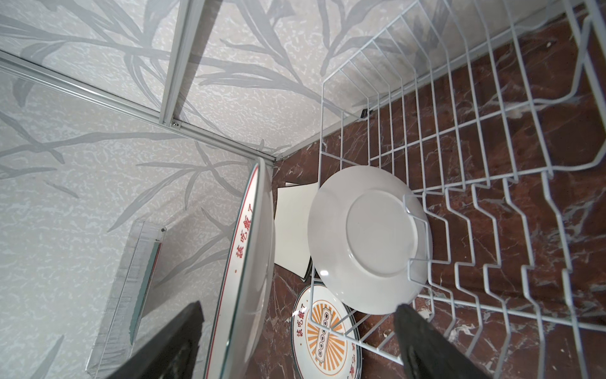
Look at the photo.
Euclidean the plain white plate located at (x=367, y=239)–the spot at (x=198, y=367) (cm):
71.1
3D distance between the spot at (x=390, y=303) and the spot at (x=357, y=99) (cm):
42.2
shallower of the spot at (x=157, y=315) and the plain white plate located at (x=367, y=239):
plain white plate located at (x=367, y=239)
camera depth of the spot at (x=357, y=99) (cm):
51.8
